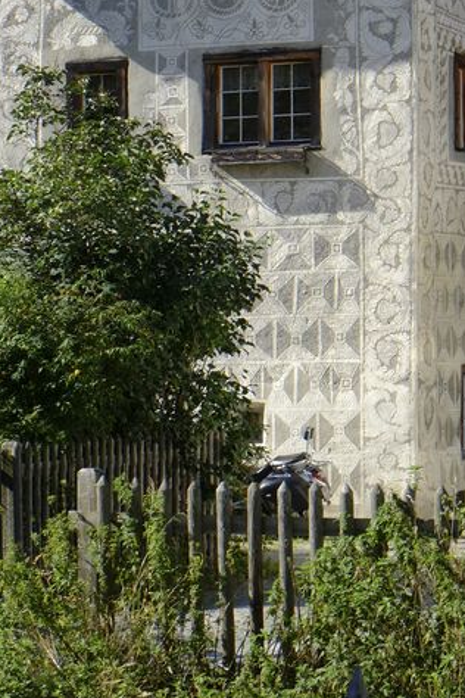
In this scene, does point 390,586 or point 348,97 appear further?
point 348,97

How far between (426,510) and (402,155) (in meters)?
3.67

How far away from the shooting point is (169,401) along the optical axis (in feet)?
53.3

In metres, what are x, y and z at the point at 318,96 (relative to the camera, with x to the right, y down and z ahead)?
(0.90, -2.64, 21.30)

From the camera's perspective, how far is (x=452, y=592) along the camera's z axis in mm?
8730

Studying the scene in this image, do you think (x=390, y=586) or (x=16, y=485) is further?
(x=16, y=485)

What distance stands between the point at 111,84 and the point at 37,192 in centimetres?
650

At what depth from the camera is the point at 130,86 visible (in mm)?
22303

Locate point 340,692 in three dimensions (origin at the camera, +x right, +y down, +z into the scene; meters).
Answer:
(0.47, 1.48, 8.95)

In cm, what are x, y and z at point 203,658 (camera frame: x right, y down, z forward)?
(-13, 140, 938)

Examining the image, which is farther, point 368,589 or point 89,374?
point 89,374

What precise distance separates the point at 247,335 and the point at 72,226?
18.6 feet

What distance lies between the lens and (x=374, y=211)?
68.8 feet

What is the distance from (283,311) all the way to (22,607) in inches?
475

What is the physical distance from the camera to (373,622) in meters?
8.88

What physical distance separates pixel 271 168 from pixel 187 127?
1.11 m

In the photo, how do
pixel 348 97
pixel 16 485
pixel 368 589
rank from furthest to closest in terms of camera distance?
pixel 348 97 → pixel 16 485 → pixel 368 589

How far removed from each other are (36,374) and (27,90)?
4.52 metres

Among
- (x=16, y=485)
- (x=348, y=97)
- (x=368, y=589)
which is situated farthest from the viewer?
(x=348, y=97)

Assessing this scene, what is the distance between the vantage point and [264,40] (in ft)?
70.5

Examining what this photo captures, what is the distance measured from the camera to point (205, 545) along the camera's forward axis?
10.5 m

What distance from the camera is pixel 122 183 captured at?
16092 millimetres

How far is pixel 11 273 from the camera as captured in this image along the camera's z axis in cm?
1583
